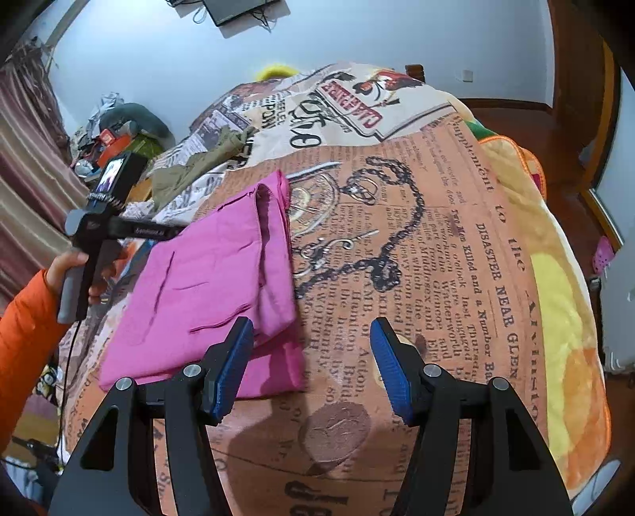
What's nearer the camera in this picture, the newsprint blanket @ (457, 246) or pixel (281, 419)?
Pixel (281, 419).

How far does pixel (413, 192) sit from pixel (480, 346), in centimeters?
Approx. 17.9 cm.

